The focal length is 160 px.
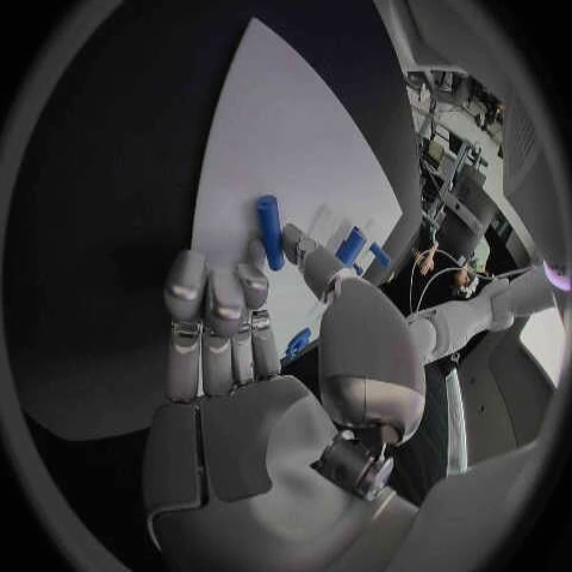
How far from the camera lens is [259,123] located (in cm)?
7.4

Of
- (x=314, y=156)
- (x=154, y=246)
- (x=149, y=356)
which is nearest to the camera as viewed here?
(x=154, y=246)

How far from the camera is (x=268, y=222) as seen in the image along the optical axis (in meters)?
0.11

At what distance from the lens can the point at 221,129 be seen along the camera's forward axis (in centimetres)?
6.6

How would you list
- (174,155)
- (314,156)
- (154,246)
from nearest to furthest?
(174,155)
(154,246)
(314,156)

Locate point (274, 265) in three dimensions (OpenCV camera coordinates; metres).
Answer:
(-0.007, -0.014, 0.140)

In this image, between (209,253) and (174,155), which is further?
(209,253)

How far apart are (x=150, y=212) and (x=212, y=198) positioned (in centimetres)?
4.0

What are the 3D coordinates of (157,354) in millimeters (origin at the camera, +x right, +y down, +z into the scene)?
(-138, 62, 138)

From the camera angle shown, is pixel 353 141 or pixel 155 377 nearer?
pixel 353 141

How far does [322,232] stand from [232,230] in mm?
102

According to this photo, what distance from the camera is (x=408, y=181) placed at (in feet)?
0.75

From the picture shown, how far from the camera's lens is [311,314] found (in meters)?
0.31

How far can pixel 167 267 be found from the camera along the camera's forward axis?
0.327 ft

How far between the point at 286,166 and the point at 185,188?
69 mm

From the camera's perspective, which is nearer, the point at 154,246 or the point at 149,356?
the point at 154,246

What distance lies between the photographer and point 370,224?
0.22 metres

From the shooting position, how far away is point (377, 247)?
252 millimetres

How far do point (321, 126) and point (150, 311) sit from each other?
0.18m

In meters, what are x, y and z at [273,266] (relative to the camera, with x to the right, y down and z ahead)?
(-0.008, -0.013, 0.141)

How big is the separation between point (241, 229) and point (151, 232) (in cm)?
6.3

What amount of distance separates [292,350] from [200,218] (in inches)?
12.44

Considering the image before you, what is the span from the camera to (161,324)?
12.2 centimetres
